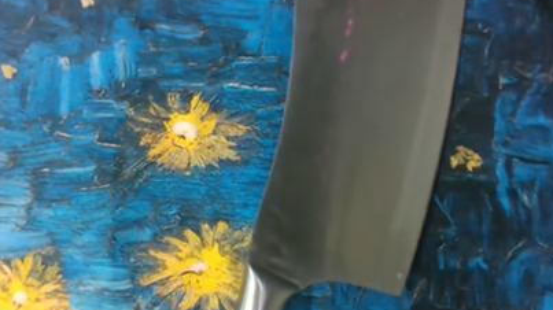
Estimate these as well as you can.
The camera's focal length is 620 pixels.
Depth of the spot at <7, 194> from the viewer in centimetres? Round it. Just the number.
Answer:
31
distance from camera to the blade located at <365, 117> in centimetres? Round it. Just the number.
Answer:
31
Depth to the spot at <416, 117>, please. Give it in centimetres. Round it. Just the number.
Answer:
31
How far is the spot at <78, 133> from where the picture was taken in centimetres? Round it. Just the number.
Answer:
31
Distance from the spot at <349, 185> to the blade located at <365, 117> in centimetres? Round it. Just the number.
Answer:
4
